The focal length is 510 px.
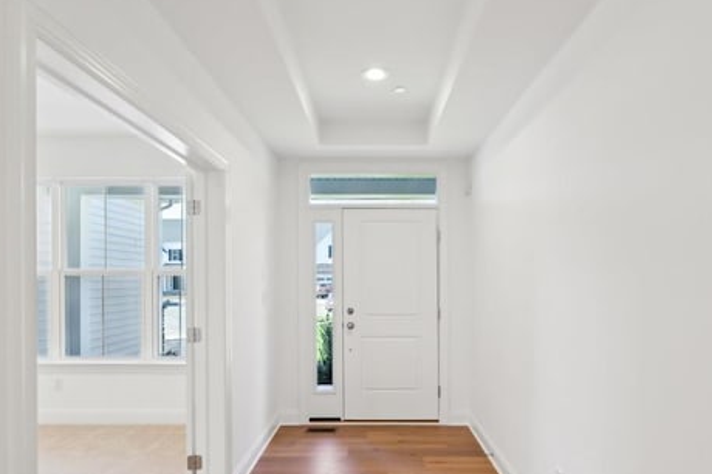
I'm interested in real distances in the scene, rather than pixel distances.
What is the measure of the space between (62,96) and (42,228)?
159 cm

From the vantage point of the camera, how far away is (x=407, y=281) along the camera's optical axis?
15.4 feet

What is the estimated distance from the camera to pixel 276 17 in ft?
7.70

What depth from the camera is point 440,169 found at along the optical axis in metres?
4.69

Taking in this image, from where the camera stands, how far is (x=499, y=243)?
141 inches

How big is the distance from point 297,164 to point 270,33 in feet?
8.09

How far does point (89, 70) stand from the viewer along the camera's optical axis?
5.31ft

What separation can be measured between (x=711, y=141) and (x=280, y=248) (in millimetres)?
3758

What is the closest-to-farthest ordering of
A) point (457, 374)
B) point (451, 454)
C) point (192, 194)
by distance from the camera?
point (192, 194) < point (451, 454) < point (457, 374)

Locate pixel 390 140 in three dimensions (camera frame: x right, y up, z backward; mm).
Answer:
(293, 790, -4225)

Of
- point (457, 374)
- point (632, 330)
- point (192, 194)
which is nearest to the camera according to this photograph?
point (632, 330)

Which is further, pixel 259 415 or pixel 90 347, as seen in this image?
pixel 90 347

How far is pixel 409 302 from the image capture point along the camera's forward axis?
467 centimetres

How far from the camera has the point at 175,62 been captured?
2.29 m

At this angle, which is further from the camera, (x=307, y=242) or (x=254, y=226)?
(x=307, y=242)

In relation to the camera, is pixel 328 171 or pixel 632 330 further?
pixel 328 171

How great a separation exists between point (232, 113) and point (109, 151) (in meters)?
2.27

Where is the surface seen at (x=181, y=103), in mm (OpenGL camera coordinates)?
(-787, 602, -2370)

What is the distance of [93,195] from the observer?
4873 mm

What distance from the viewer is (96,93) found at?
5.79 feet

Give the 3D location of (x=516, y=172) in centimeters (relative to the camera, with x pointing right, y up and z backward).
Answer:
(101, 40, -316)

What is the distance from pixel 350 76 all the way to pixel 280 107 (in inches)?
19.0

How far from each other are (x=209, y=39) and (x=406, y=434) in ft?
11.0
